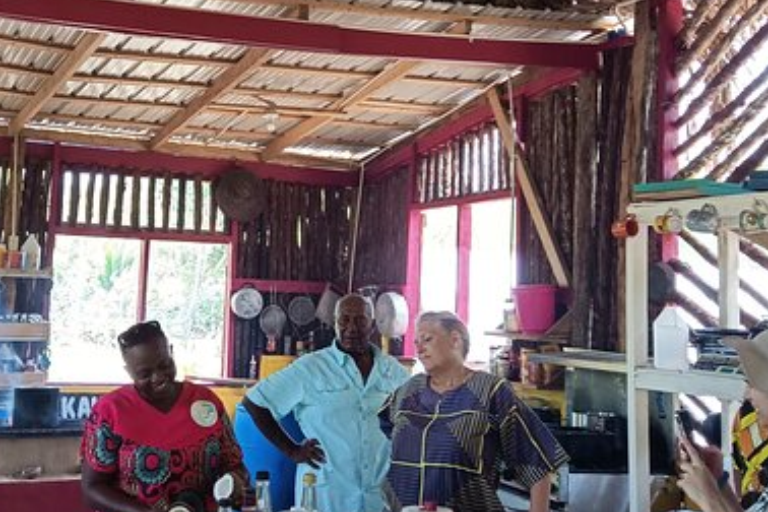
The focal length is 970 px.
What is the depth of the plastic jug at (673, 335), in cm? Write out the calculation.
Edges: (671, 308), (671, 370)
Physical size ~ 25.6 cm
Size in pixels = 370 - 308 = 62 px
Distance = focal length * physical size / size in pixels = 970 * 25.6 / 62 = 400.5 cm
